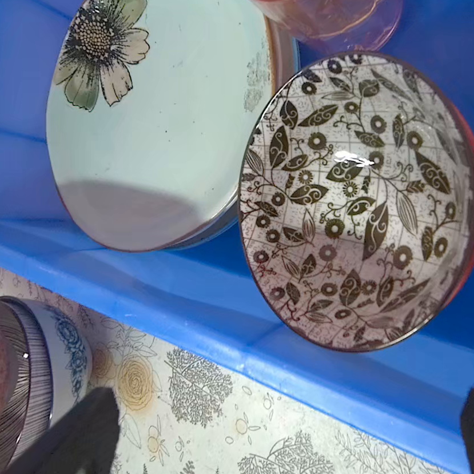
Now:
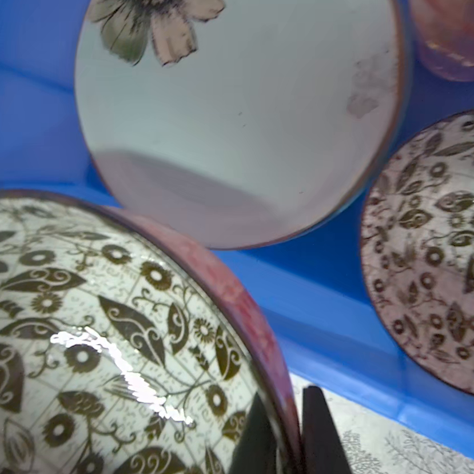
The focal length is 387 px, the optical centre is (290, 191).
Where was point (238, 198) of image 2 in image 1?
[167, 204]
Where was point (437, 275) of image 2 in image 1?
[337, 246]
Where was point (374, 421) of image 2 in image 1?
[322, 418]
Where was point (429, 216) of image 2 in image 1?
[324, 190]
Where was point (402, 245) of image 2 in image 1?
[299, 221]
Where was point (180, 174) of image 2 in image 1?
[124, 192]
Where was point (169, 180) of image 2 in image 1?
[116, 199]
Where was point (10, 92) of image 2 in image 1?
out of view
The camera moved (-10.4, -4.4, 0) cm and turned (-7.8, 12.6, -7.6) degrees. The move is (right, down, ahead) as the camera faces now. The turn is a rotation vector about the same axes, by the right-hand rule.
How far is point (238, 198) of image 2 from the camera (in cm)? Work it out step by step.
Same point in image 1: (167, 204)
Lens distortion: small
Without the rotation = (167, 204) rotated by (7.8, -12.6, 7.6) degrees = (66, 125)
Disparity in x = 66 - 238 = -172 px
Pixels from centre = 66 - 290 = -224 px
Depth = (focal length * move right - pixels from centre * move ahead) / disparity = (387 * (-10.4) - (-224) * 0) / (-172) = (-4024.8 - 0) / (-172) = -4024.8 / (-172) = 23.4 cm
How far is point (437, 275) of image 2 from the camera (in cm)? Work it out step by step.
Same point in image 1: (337, 246)
Lens distortion: small, but non-square pixels can throw off triangulation
Estimated depth ~ 21.3 cm
